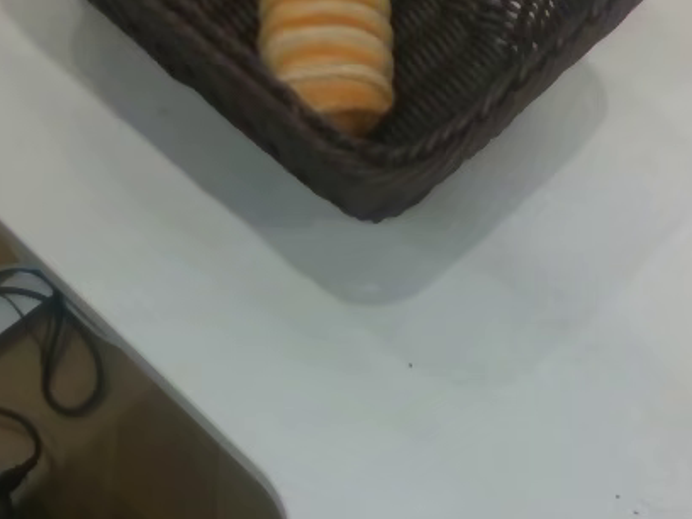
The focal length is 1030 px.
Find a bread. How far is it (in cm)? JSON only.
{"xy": [326, 24], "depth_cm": 48.0}
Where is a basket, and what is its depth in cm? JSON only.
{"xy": [489, 27], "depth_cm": 54.0}
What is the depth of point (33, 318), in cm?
152.4
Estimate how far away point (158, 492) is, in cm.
139.9
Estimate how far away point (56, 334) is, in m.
1.511
